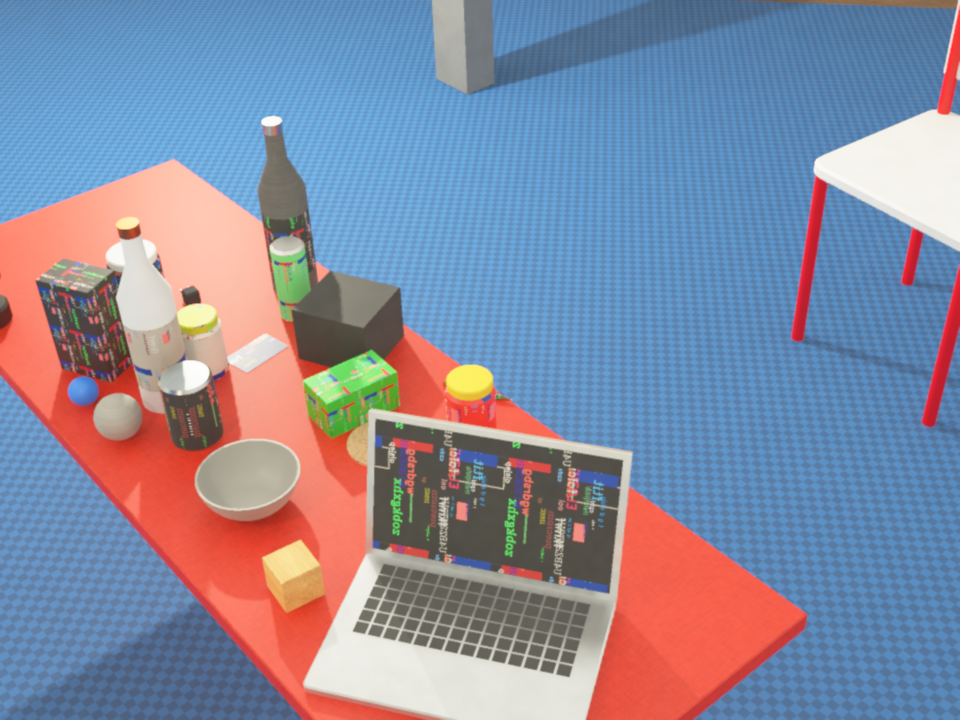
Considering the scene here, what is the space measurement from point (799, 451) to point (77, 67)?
2.871 metres

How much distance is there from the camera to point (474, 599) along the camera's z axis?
151.1 centimetres

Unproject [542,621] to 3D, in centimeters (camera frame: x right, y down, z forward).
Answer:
(7.4, 31.0, 148.0)

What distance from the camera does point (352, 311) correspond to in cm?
185.7

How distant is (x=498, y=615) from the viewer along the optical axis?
1.490 m

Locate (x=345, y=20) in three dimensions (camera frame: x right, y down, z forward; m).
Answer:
(-0.484, -1.222, 4.500)

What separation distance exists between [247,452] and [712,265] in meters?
1.764

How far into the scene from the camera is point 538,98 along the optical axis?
395.3 centimetres

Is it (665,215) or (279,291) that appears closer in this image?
(279,291)

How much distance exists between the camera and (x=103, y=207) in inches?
90.86

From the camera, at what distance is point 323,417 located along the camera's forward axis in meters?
1.764

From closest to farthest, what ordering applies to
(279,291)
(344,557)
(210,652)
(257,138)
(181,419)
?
(344,557) < (181,419) < (279,291) < (210,652) < (257,138)

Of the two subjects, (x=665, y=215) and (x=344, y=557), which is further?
(x=665, y=215)

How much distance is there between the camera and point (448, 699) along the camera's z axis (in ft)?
4.584

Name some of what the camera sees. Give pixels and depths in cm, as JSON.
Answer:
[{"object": "box", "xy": [351, 393], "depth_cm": 175.1}]

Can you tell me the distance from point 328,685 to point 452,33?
9.364 feet

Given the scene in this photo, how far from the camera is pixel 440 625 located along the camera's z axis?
1480 millimetres

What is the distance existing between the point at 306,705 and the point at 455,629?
19.3cm
